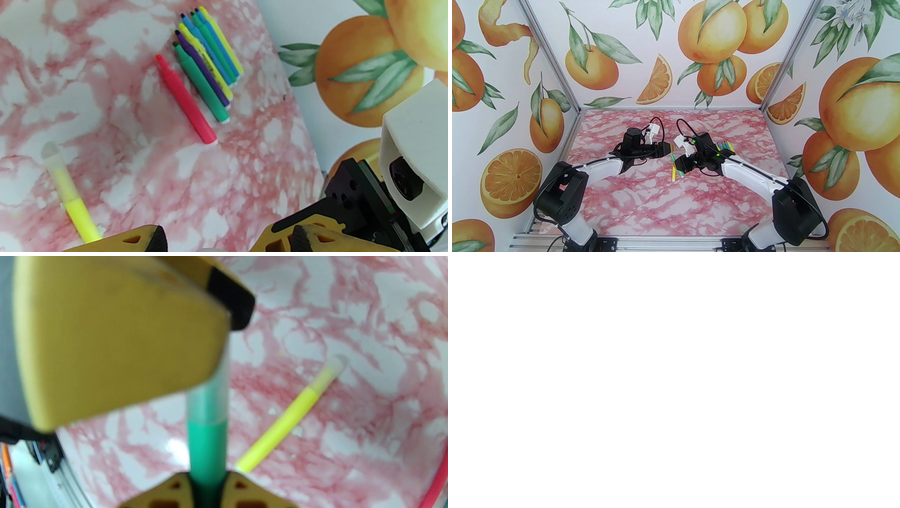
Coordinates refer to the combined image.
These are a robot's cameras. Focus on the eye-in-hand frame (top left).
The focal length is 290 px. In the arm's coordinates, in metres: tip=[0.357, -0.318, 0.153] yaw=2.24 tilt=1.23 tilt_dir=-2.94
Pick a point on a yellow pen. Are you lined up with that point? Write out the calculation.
Yellow pen: at (77, 214)
Spot straight below the gripper: (57, 223)
Offset right in the picture: about 0.012 m
Offset up in the picture: about 0.010 m
Picture right, in the arm's axes = (cos(yaw), sin(yaw)) = (cos(2.24), sin(2.24)) = (-0.620, 0.784)
Picture up, in the arm's axes = (-sin(yaw), cos(yaw)) = (-0.784, -0.620)
Move = offset right * picture right + offset up * picture up = 0.012 * (-0.620, 0.784) + 0.010 * (-0.784, -0.620) = (-0.015, 0.003) m
Goal = tip + move = (0.357, -0.318) + (-0.015, 0.003) = (0.342, -0.315) m
Length of the move = sqrt((-0.015)^2 + 0.003^2) = 0.015 m
Lined up (within 0.02 m)? 0.015 < 0.02, so yes
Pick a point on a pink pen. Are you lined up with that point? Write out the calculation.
Pink pen: at (186, 101)
Spot straight below the gripper: (57, 223)
Offset right in the picture: about 0.119 m
Offset up in the picture: about 0.149 m
Picture right, in the arm's axes = (cos(yaw), sin(yaw)) = (cos(2.24), sin(2.24)) = (-0.620, 0.784)
Picture up, in the arm's axes = (-sin(yaw), cos(yaw)) = (-0.784, -0.620)
Move = offset right * picture right + offset up * picture up = 0.119 * (-0.620, 0.784) + 0.149 * (-0.784, -0.620) = (-0.191, 0.001) m
Goal = tip + move = (0.357, -0.318) + (-0.191, 0.001) = (0.166, -0.317) m
Length of the move = sqrt((-0.191)^2 + 0.001^2) = 0.191 m
Lined up (within 0.02 m)? 0.191 >= 0.02, so no
